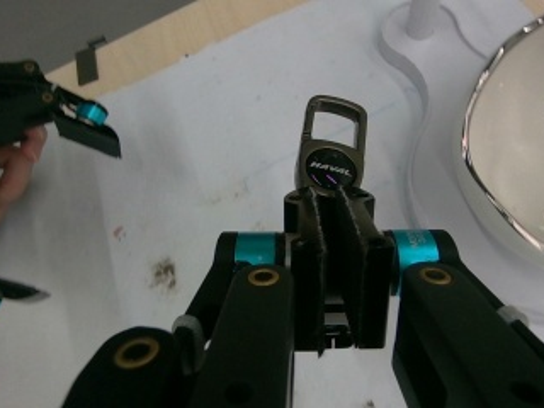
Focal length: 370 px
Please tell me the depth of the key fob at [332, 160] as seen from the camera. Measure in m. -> About 0.140 metres.
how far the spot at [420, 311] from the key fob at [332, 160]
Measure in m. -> About 0.083 metres.
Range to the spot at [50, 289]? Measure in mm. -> About 279 millimetres.
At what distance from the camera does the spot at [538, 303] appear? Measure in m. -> About 0.200 metres.
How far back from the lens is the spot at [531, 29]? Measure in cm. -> About 17.4 centimetres.
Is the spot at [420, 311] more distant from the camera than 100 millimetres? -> Nope.
